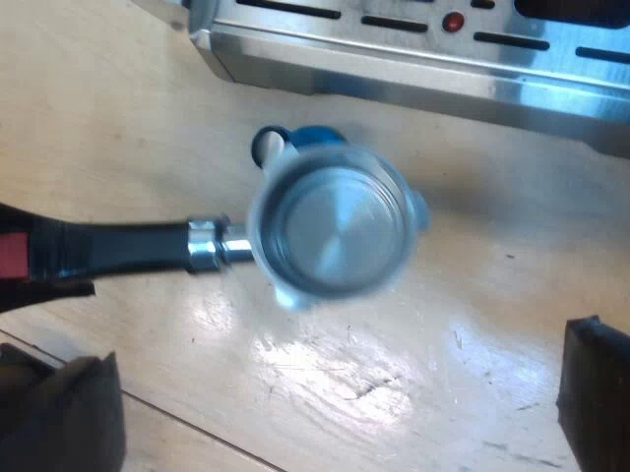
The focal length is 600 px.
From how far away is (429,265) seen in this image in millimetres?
362

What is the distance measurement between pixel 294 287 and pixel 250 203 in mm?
176

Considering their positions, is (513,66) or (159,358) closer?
(513,66)

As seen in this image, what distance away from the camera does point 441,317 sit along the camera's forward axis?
359 mm

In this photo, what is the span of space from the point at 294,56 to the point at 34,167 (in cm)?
25.7

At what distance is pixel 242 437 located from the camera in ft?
1.325

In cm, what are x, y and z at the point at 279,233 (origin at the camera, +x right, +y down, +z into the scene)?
(-1.9, -0.6, 25.2)

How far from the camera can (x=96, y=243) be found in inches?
10.40

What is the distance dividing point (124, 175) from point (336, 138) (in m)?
0.171

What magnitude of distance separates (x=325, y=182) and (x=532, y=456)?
0.671 ft

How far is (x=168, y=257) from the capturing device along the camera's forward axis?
263mm

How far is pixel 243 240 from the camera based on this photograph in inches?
10.39

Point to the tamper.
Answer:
(296, 141)

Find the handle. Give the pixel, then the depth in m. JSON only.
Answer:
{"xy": [118, 246], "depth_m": 0.264}

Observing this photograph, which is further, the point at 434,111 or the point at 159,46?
the point at 159,46

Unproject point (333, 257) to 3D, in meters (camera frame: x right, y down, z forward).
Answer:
(0.004, 0.004, 0.248)

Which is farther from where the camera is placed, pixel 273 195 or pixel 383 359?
pixel 383 359

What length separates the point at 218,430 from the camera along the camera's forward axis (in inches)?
16.16

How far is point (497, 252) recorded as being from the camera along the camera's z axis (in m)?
0.348
